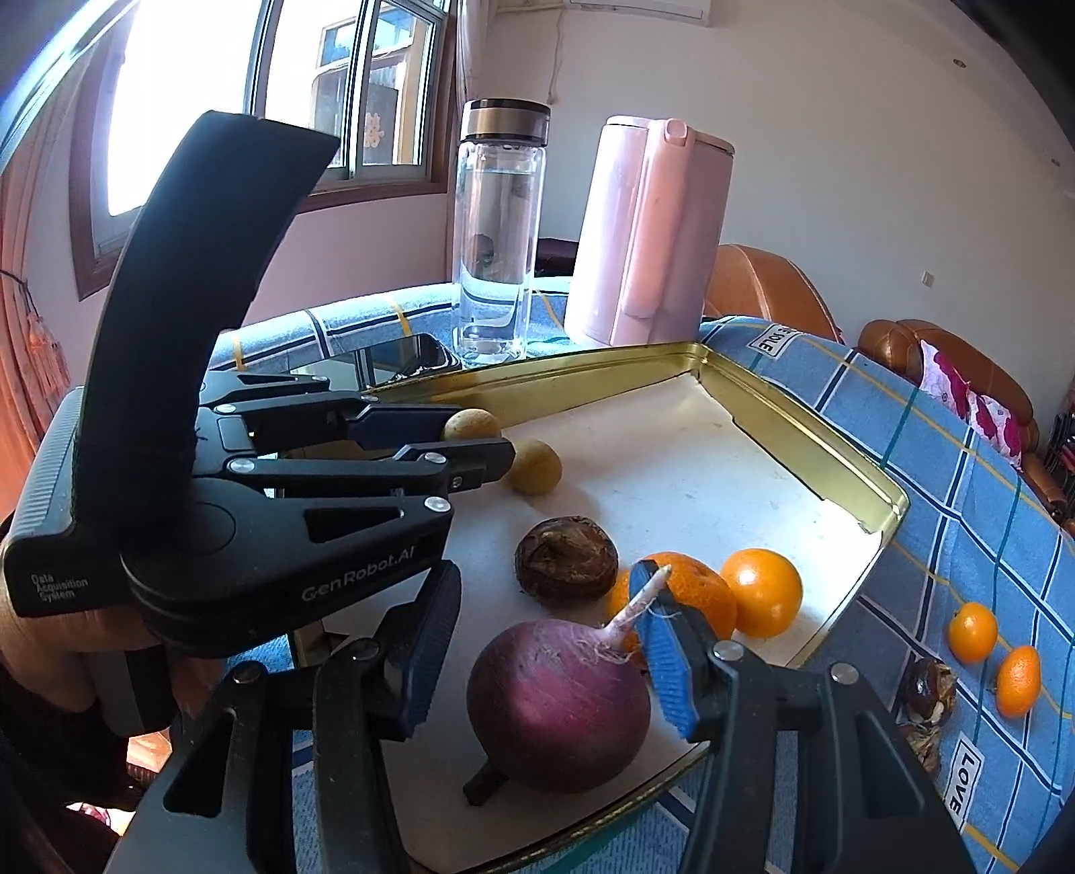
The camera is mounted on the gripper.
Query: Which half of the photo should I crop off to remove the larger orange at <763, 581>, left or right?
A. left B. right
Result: B.
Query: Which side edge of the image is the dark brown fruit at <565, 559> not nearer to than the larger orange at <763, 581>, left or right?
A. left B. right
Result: B.
